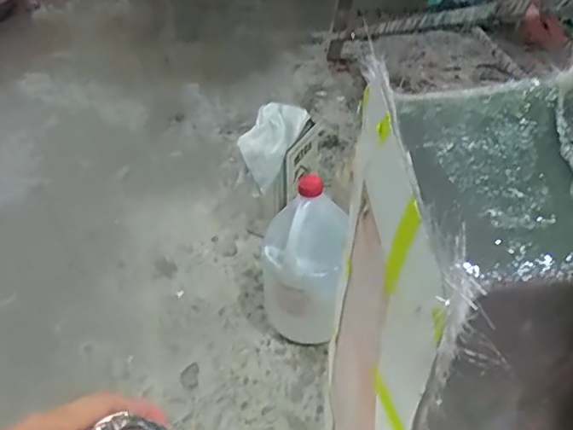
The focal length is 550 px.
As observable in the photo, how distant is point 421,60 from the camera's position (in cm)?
190.4

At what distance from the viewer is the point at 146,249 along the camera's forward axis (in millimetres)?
1186

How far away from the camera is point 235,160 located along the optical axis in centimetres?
146.1

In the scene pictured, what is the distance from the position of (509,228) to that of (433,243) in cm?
8.3

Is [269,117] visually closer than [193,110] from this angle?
Yes

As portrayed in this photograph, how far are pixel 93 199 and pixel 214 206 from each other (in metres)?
0.302

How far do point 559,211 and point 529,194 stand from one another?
0.019 m

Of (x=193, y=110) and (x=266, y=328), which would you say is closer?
(x=266, y=328)

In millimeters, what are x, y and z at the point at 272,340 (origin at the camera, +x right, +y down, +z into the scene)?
(-26, 233, 1016)

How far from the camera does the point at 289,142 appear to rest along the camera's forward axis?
1082 mm

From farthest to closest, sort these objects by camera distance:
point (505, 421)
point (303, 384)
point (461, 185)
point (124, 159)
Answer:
1. point (124, 159)
2. point (303, 384)
3. point (505, 421)
4. point (461, 185)

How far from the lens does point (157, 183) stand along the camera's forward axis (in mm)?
1419

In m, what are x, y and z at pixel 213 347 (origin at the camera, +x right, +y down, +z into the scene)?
(-0.133, 0.242, 1.000)

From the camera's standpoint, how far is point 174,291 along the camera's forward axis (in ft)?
3.639

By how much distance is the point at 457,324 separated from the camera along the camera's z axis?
0.234 m

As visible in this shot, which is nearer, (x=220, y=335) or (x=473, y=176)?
(x=473, y=176)

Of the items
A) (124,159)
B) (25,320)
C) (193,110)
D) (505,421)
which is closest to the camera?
(505,421)

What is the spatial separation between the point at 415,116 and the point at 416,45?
1608mm

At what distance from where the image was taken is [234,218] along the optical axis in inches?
50.79

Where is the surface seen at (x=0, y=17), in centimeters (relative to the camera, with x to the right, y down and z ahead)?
(-114.1, -78.7, 218.5)

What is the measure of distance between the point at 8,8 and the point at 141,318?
1.745m

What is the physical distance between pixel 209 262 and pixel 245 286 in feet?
0.359

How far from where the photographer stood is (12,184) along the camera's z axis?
1339mm
